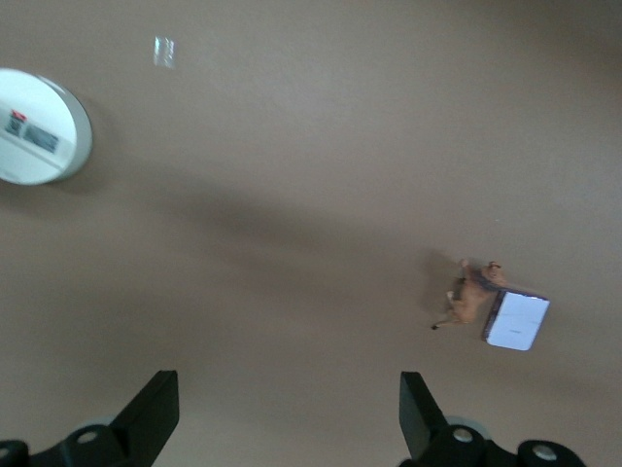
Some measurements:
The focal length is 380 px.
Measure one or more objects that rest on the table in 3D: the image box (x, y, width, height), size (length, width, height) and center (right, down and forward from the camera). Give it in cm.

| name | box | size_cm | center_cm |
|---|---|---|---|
| brown dog figurine | [432, 260, 75, 70] | [11.9, 3.4, 6.8] | [20.9, 8.7, 50.3] |

